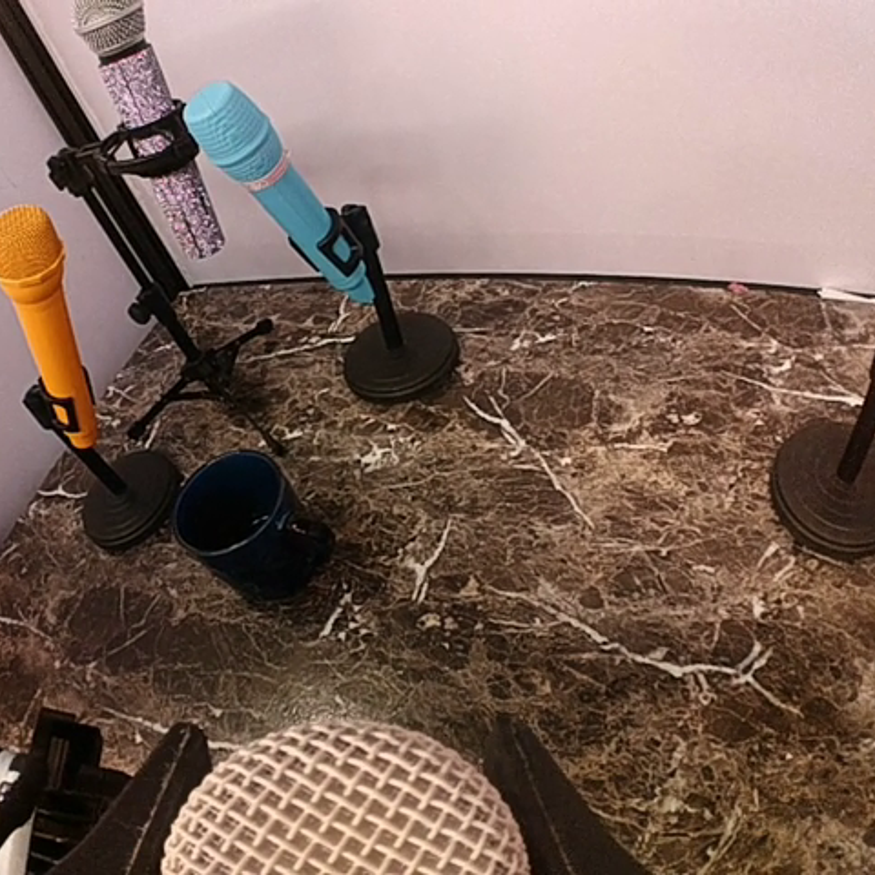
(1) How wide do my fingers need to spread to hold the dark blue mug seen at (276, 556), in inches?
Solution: 3.2 inches
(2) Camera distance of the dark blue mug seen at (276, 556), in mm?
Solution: 426 millimetres
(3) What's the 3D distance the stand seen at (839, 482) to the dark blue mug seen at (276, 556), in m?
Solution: 0.402 metres
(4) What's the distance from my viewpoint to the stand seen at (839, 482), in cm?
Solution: 33.8 centimetres
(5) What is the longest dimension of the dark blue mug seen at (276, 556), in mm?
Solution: 116 millimetres
